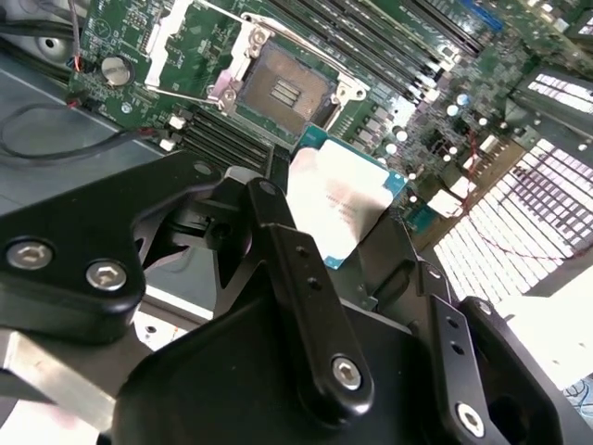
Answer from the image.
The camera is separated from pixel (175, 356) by 6 cm.
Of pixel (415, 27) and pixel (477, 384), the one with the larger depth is pixel (415, 27).
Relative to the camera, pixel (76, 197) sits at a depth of 8 cm.
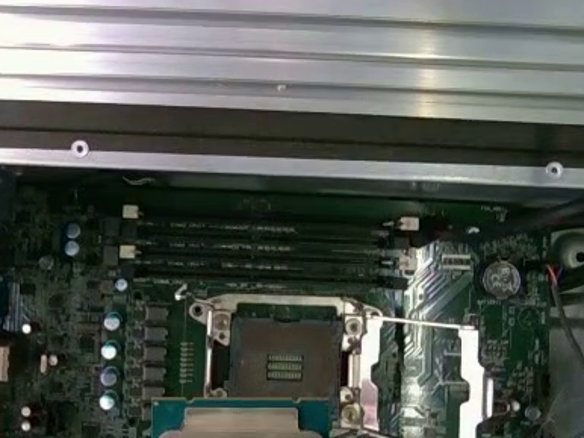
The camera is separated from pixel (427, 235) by 32 cm.
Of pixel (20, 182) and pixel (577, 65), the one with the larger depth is pixel (577, 65).
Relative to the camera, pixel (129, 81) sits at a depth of 34 cm.
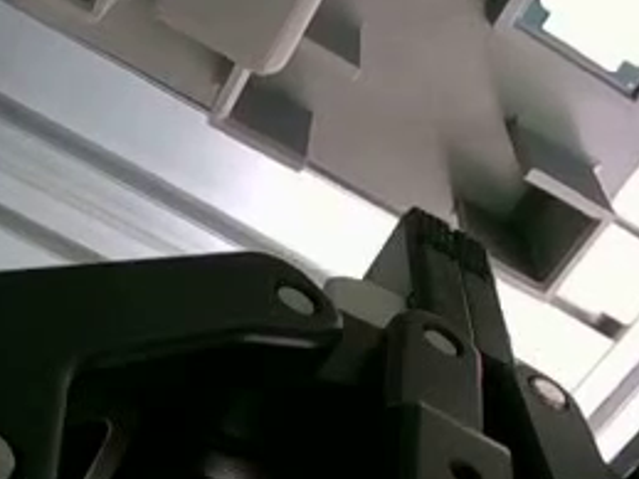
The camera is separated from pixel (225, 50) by 19 cm.
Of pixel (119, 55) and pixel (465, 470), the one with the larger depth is pixel (119, 55).
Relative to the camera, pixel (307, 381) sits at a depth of 11 cm.
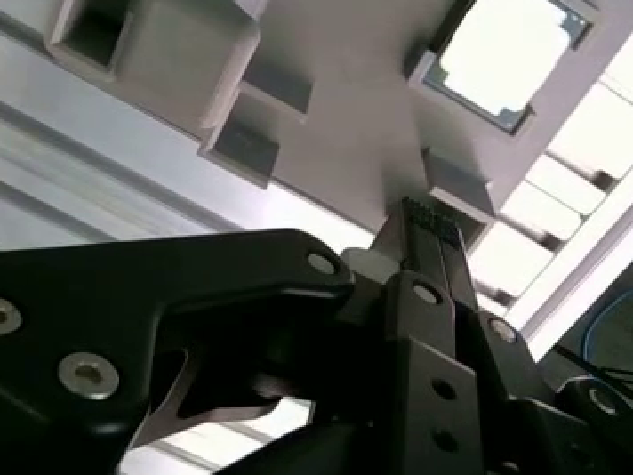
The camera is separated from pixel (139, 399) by 8 cm.
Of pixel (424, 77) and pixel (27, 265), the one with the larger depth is pixel (424, 77).
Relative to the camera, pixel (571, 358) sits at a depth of 131 cm.
